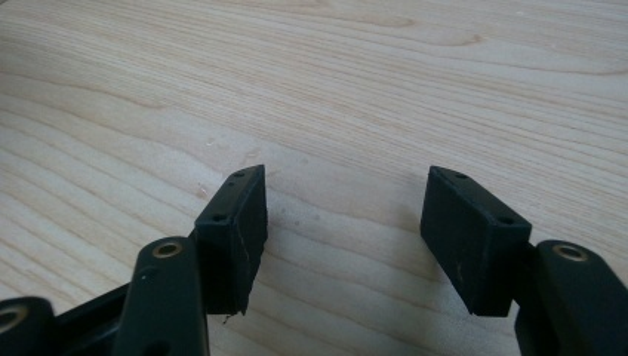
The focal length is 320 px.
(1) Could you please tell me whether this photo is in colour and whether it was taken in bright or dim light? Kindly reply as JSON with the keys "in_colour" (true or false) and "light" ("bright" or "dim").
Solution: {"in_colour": true, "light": "dim"}
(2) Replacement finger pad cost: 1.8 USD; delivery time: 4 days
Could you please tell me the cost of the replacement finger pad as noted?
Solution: 1.8 USD
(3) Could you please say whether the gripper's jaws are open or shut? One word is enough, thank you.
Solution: Open
(4) Does the spot at <486, 276> fall at a range of less than 1.4 inches from the camera?
Solution: No.
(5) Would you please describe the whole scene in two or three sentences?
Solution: Two black gripper fingers reach in from the bottom of the view, one on the left and one on the right. Beyond them is a pale surface with a wavy wood grain, and nothing is resting on it.
